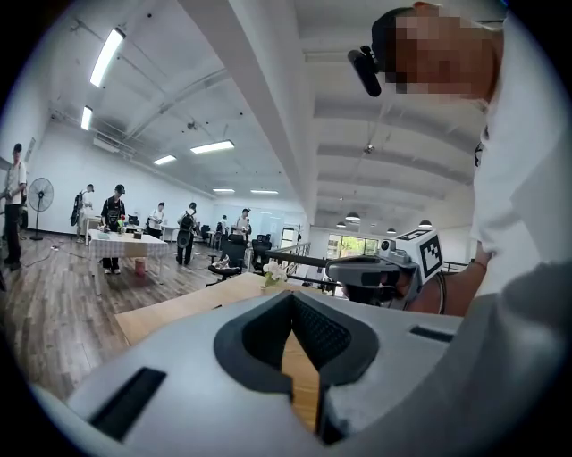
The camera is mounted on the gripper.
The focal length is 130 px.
Figure out the depth difference between the spot at column 353, row 168 and the closer spot at column 329, row 128
Round it.
1.3 m
Tell me the distance between the camera and the spot at column 167, row 213. Round it.
4.5 m
Would you say the spot at column 295, row 214 sits under 4 m away from the camera? Write 1 for yes and 0 for no.
0
